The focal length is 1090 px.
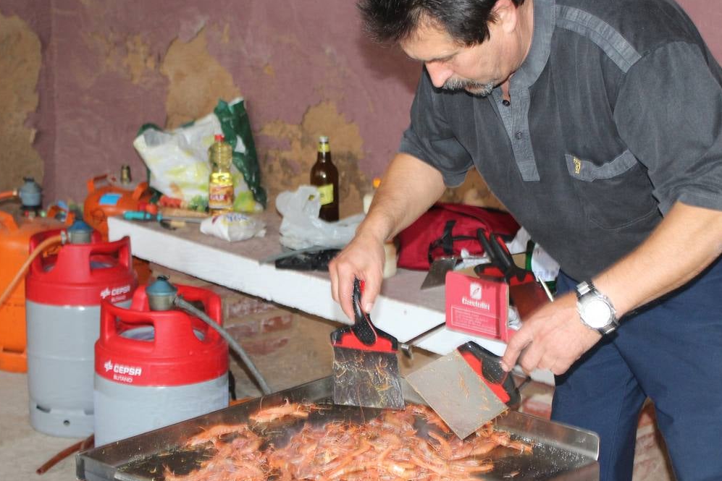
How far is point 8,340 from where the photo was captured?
16.5ft

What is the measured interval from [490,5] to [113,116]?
439 centimetres

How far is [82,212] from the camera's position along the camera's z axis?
5738 mm

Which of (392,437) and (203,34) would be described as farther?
(203,34)

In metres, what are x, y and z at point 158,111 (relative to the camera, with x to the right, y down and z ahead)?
(-1.07, -0.68, 5.78)

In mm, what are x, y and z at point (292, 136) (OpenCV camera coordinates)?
(-313, -480, 5028)

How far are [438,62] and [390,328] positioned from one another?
163cm

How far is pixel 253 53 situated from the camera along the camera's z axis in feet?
16.9

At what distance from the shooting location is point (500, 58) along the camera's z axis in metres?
2.15

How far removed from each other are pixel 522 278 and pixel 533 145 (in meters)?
1.07

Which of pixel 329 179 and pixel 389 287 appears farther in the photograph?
pixel 329 179

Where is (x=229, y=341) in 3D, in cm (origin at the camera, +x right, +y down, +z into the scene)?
(-40, 31, 329)

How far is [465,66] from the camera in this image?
2.14m

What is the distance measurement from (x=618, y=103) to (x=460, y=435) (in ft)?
2.42

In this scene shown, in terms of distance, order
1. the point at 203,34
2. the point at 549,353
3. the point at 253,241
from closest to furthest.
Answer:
the point at 549,353
the point at 253,241
the point at 203,34

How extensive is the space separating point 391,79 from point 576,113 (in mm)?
2367

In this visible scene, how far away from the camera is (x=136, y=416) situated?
131 inches

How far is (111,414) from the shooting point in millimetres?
3366

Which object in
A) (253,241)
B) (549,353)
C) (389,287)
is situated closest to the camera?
(549,353)

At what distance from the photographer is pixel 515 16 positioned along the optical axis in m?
2.13

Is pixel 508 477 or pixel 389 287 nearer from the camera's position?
pixel 508 477

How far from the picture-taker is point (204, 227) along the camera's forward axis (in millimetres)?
4596

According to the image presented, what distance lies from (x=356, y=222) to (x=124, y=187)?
1.48 meters
